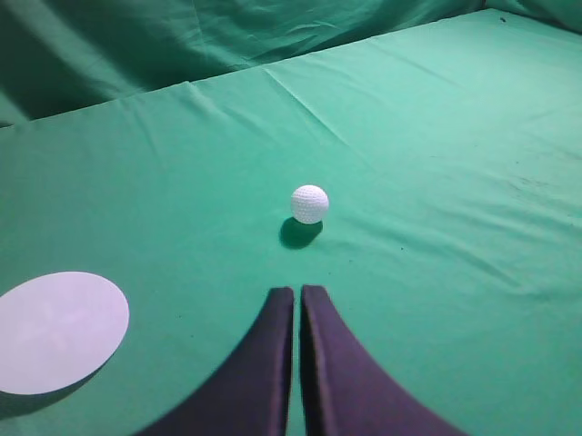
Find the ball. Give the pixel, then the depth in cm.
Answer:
(309, 203), 44.1 cm
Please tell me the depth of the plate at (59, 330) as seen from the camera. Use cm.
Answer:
37.3
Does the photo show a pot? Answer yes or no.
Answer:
no
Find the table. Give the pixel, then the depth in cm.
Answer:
(436, 136), 58.5 cm
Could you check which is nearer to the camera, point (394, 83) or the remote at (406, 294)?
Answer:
not visible
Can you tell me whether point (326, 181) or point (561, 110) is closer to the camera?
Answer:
point (326, 181)
